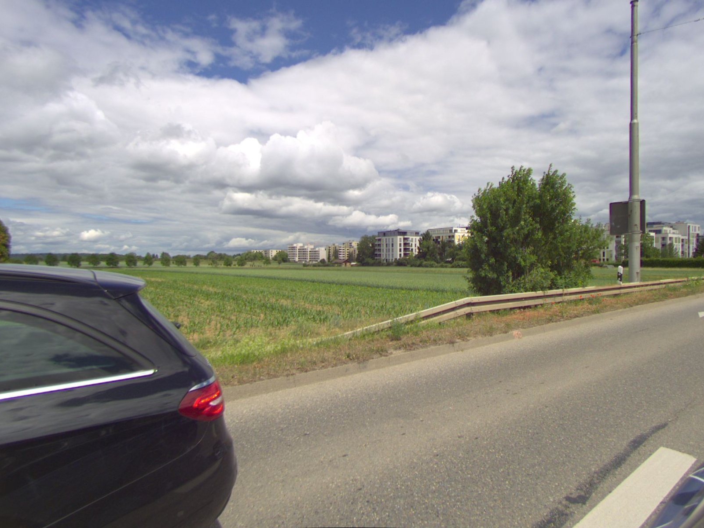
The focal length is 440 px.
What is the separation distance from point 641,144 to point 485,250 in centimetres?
1002

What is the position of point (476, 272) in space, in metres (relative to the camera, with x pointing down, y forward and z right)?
(0.19, 10.72, 3.06)

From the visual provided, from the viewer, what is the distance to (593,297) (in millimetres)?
12097

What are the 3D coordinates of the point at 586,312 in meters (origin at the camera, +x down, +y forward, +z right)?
(1.11, 10.44, 5.61)

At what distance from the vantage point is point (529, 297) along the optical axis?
10418 mm

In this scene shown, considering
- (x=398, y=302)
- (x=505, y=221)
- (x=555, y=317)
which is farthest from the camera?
(x=398, y=302)

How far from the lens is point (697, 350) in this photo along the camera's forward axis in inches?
280

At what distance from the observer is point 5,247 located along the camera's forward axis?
1802 cm

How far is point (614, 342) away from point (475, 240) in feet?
13.0

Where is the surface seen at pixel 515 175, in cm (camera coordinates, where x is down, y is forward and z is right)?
(-207, 1059, 399)

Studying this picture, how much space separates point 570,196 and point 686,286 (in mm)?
10336

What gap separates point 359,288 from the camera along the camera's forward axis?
122 ft

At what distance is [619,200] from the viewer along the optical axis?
16.9 m

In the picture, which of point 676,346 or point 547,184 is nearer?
point 676,346

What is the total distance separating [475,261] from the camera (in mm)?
11141

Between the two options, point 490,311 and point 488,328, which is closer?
point 488,328

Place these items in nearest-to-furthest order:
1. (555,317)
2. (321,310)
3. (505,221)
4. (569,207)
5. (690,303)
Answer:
(555,317)
(505,221)
(569,207)
(690,303)
(321,310)

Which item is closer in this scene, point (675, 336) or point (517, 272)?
point (675, 336)

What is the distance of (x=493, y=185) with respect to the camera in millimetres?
11805

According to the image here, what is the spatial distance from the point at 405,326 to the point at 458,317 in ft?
6.21

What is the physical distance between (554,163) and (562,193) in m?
0.74

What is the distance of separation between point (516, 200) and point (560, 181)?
129 centimetres

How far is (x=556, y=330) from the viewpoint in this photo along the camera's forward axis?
29.4ft
